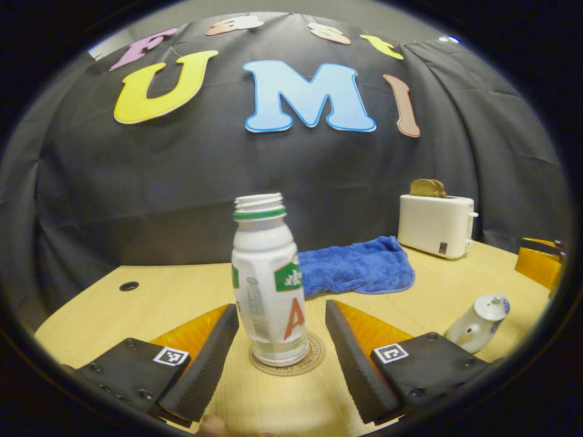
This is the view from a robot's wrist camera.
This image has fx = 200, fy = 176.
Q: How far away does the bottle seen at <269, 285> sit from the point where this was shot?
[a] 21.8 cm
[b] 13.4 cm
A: b
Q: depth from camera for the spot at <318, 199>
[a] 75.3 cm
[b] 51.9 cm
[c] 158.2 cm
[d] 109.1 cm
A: b
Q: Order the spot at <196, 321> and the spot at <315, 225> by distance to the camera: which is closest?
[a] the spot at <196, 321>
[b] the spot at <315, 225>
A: a
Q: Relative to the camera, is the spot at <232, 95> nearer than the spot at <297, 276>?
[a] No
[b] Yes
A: a
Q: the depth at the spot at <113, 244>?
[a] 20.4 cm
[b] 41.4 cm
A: b
